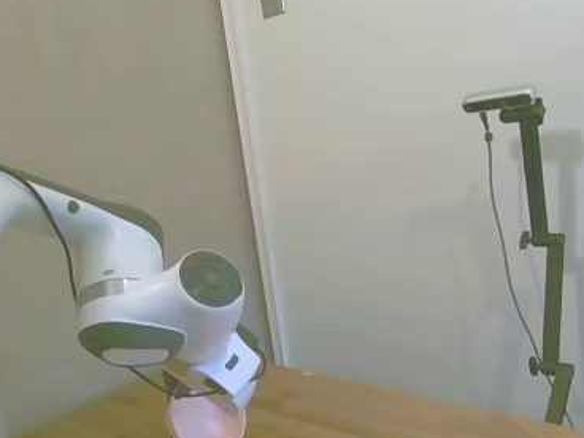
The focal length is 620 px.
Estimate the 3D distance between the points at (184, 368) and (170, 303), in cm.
13.5
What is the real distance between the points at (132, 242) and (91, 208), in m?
0.055
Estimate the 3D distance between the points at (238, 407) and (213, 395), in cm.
4.8
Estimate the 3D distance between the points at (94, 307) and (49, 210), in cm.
10.6
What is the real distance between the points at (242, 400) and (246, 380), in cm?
3.5
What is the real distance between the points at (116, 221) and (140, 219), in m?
0.029
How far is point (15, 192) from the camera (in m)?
0.572
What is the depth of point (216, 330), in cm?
67.1
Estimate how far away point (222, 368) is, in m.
0.761
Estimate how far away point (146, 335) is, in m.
0.645
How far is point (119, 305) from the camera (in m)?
0.640
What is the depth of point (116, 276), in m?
0.657
